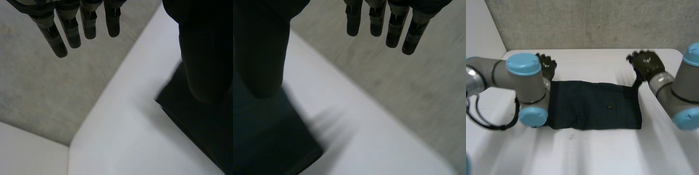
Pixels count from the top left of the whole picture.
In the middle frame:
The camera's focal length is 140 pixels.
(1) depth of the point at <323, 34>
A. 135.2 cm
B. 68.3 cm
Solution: B. 68.3 cm
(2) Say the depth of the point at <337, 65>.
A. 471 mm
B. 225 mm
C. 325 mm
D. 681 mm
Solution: D. 681 mm
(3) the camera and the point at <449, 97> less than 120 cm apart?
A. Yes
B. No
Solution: A. Yes
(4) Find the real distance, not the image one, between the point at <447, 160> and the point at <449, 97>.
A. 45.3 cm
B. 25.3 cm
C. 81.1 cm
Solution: B. 25.3 cm
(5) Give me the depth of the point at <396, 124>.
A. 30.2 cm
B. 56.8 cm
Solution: B. 56.8 cm
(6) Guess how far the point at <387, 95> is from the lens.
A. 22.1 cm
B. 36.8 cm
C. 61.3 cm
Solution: C. 61.3 cm
